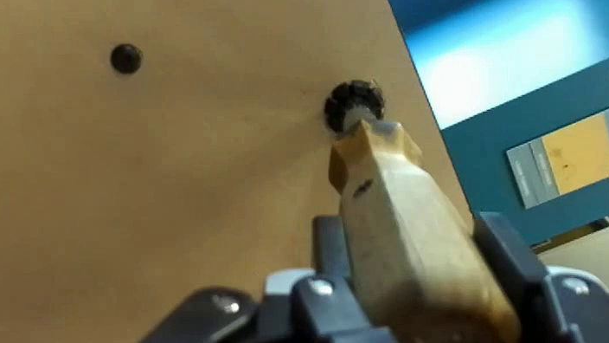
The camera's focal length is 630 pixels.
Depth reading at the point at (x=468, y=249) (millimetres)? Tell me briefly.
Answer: Approximately 143 mm.
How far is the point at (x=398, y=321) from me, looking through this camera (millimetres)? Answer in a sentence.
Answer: I'd estimate 122 mm.
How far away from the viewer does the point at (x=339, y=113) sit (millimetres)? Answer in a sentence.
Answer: I'd estimate 297 mm.
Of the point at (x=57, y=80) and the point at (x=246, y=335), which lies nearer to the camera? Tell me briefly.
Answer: the point at (x=246, y=335)
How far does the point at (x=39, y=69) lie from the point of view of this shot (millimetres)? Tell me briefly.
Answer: 295 mm from the camera.
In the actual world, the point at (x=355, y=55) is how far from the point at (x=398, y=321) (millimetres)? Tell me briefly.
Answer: roughly 192 mm
